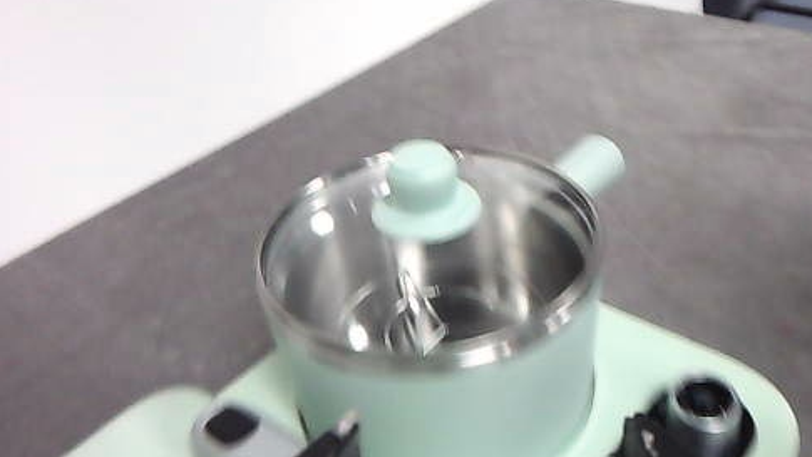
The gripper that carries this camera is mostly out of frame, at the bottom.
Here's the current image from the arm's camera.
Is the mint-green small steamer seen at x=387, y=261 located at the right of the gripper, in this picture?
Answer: nope
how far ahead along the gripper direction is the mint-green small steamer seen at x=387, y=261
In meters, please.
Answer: 0.284 meters
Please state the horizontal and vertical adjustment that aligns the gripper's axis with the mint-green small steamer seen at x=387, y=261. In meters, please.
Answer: 0.058 meters left / 0.076 meters down
